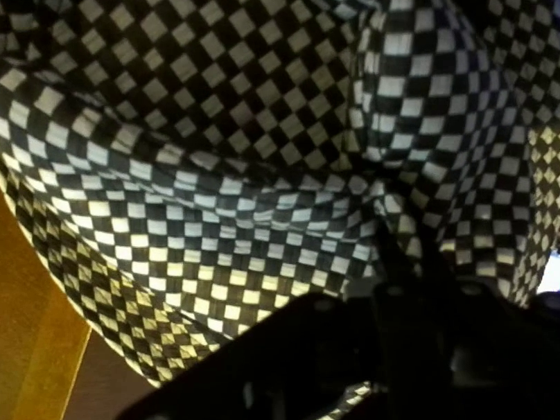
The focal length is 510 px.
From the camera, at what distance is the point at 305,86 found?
0.537ft

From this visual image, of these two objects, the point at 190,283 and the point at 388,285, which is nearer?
the point at 388,285

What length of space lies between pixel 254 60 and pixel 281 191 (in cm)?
4.6

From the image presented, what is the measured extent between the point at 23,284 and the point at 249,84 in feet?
0.58

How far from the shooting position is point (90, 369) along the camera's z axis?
253 mm

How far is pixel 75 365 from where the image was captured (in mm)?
248

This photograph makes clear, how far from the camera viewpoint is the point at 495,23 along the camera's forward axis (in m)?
0.17

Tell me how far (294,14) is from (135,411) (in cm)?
12.2

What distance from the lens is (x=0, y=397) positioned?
274 mm

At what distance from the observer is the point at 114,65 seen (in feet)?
0.53

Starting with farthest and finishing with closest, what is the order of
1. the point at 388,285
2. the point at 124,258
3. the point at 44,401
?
the point at 44,401
the point at 124,258
the point at 388,285

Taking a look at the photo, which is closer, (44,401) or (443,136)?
(443,136)

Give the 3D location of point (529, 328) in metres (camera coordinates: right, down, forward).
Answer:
(0.050, 0.024, 0.099)

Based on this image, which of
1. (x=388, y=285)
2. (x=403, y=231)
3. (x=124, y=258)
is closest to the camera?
(x=388, y=285)

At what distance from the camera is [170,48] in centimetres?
16.0

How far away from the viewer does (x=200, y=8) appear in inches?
6.22

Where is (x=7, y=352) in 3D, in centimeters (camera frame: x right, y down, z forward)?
(-13.9, 7.3, 27.1)

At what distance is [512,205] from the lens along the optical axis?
168mm

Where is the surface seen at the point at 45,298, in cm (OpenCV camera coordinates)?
(-11.5, 4.4, 25.8)

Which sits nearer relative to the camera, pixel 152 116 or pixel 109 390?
pixel 152 116

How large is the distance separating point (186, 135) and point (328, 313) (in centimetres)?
8.0

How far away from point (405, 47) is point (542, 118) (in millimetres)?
84

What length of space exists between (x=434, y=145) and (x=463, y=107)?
0.51 inches
